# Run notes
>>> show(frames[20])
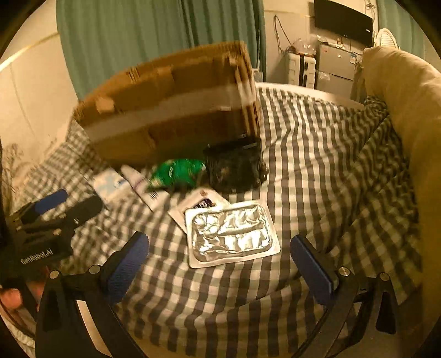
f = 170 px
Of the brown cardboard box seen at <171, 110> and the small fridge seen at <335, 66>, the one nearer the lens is the brown cardboard box.
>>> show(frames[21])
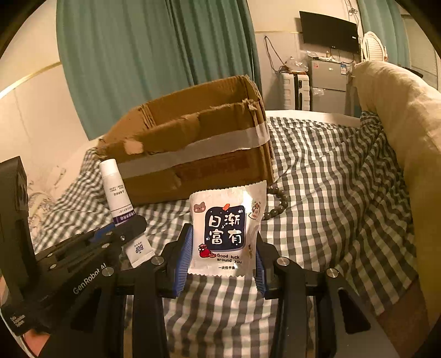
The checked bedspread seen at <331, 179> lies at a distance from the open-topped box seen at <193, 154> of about 22.6 cm.
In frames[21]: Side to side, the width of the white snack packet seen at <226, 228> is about 4.5 cm.
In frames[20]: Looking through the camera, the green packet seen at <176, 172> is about 21.3 cm away.
